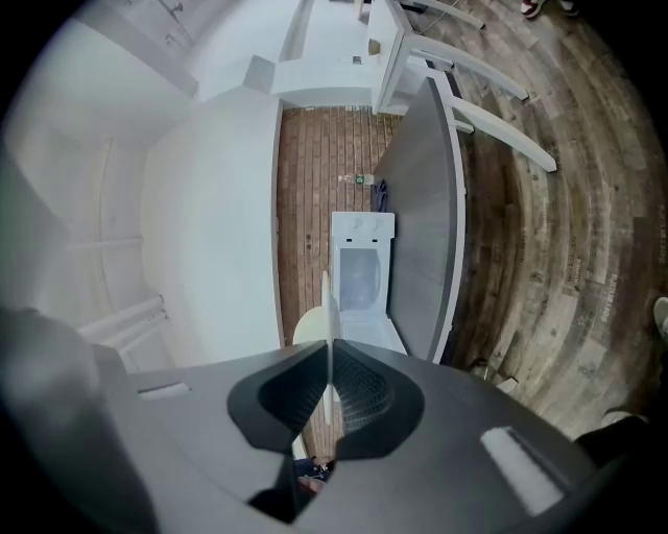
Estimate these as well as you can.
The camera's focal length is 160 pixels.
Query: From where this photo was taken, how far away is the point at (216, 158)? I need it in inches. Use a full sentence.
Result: The z-distance from the camera to the point at (216, 158) is 36 inches.
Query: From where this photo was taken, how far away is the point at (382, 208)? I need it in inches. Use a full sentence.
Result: The z-distance from the camera to the point at (382, 208) is 29 inches.
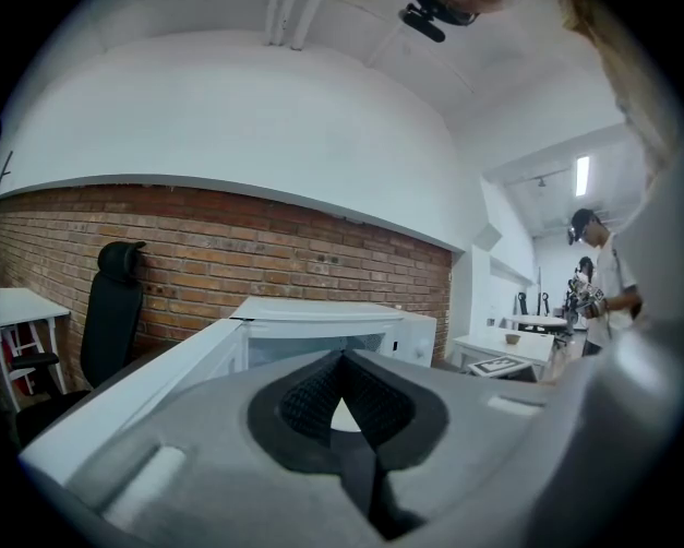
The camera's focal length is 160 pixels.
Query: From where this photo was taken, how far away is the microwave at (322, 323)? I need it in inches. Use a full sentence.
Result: The z-distance from the camera to the microwave at (322, 323) is 12 inches.
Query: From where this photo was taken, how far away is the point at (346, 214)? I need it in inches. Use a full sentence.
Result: The z-distance from the camera to the point at (346, 214) is 32 inches.
